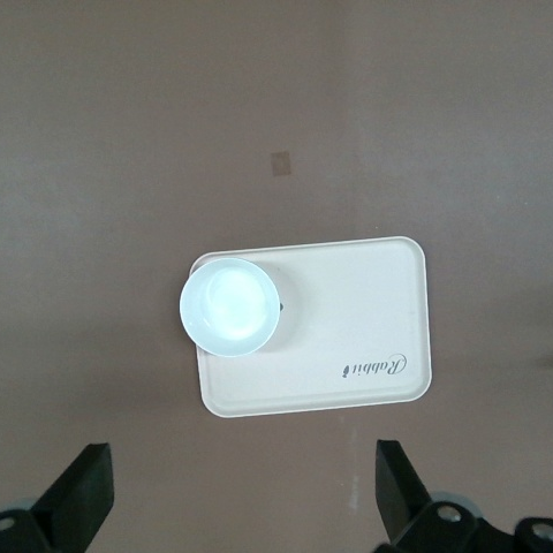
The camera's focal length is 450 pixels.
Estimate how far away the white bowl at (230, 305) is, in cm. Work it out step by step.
True span ≈ 11.9 cm
Edge pixels: (180, 307), (279, 307)
Span in the image = 279 − 180 = 99 px
Distance from the camera = focal length × true span ÷ span in the image = 450 × 11.9 ÷ 99 = 54.1 cm
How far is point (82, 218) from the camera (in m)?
0.574
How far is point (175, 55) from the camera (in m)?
0.559
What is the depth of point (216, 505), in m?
0.607
